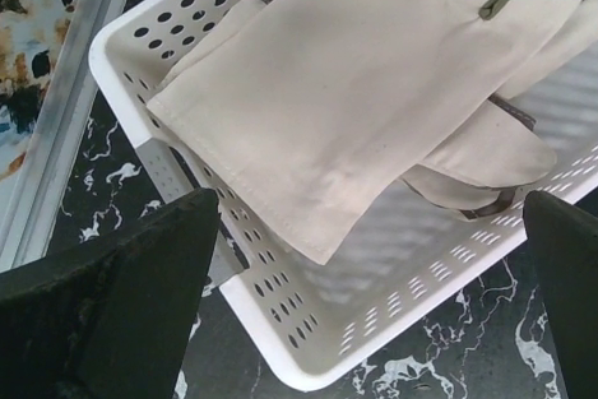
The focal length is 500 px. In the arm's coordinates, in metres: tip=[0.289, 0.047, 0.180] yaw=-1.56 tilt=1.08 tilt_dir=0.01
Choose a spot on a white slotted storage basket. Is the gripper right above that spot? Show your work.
White slotted storage basket: pixel (315, 319)
Spot straight below the gripper: (375, 224)
Gap right in the image: about -0.034 m
Gap up in the image: about -0.055 m
Image right, in the arm's axes = (cos(yaw), sin(yaw)) = (cos(-1.56), sin(-1.56)) = (0.011, -1.000)
Image up, in the arm's axes = (-sin(yaw), cos(yaw)) = (1.000, 0.011)
Move = gap right * image right + gap up * image up = -0.034 * (0.011, -1.000) + (-0.055) * (1.000, 0.011) = (-0.055, 0.033) m
Goal = tip + move = (0.289, 0.047) + (-0.055, 0.033) = (0.234, 0.080) m
Distance to move = sqrt((-0.055)^2 + 0.033^2) = 0.064 m
Lined up (within 0.02 m)? 0.064 >= 0.02, so no
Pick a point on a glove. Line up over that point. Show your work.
Glove: pixel (321, 114)
Spot straight below the gripper: (375, 224)
Gap right in the image: about -0.028 m
Gap up in the image: about 0.057 m
Image right, in the arm's axes = (cos(yaw), sin(yaw)) = (cos(-1.56), sin(-1.56)) = (0.011, -1.000)
Image up, in the arm's axes = (-sin(yaw), cos(yaw)) = (1.000, 0.011)
Move = gap right * image right + gap up * image up = -0.028 * (0.011, -1.000) + 0.057 * (1.000, 0.011) = (0.057, 0.029) m
Goal = tip + move = (0.289, 0.047) + (0.057, 0.029) = (0.346, 0.076) m
Distance to move = sqrt(0.057^2 + 0.029^2) = 0.064 m
Lined up to begin with (within 0.02 m)? 0.064 >= 0.02, so no
